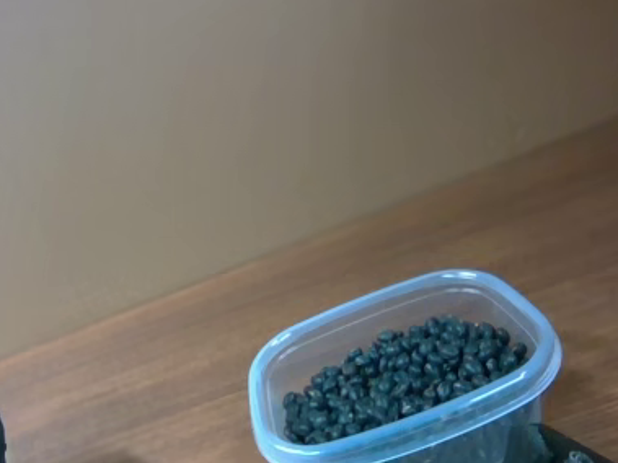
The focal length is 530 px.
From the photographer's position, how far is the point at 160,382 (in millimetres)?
468

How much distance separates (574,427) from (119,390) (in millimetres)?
373

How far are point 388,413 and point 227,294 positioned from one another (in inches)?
12.94

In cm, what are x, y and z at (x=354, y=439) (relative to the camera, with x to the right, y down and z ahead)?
(2.1, 9.6, 24.2)

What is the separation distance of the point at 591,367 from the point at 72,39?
523 millimetres

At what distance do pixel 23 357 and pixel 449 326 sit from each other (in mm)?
524

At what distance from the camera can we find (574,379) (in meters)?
0.331

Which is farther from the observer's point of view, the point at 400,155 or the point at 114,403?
the point at 400,155

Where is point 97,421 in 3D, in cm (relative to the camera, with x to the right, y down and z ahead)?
(-18.7, 16.8, 44.4)

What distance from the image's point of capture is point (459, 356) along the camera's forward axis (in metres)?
0.301

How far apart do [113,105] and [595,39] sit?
0.529m

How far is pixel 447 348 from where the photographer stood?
307 millimetres

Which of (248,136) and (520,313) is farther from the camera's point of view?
(248,136)

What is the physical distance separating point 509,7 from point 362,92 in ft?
0.571

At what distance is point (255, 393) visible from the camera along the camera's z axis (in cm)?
29.4

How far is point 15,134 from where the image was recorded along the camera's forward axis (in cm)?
53.5

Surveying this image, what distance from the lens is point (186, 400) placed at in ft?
1.419

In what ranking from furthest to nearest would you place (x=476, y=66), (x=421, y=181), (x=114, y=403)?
1. (x=421, y=181)
2. (x=476, y=66)
3. (x=114, y=403)

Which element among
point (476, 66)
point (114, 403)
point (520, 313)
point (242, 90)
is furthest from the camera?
point (476, 66)

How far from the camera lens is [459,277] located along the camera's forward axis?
334 mm

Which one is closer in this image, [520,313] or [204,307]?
[520,313]

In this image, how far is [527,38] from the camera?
0.600m

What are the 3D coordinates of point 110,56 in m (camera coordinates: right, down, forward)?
(-0.202, -0.177, 0.525)
